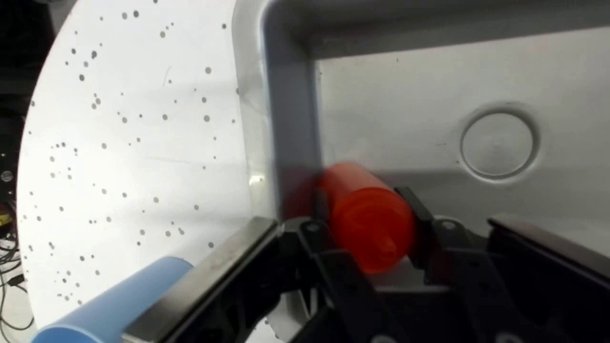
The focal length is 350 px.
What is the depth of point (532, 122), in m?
0.189
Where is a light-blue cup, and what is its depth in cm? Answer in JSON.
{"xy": [98, 320], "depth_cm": 12.6}
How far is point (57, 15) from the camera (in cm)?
80.1
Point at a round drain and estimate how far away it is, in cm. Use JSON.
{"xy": [498, 136], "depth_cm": 19.4}
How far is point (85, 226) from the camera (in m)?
0.192
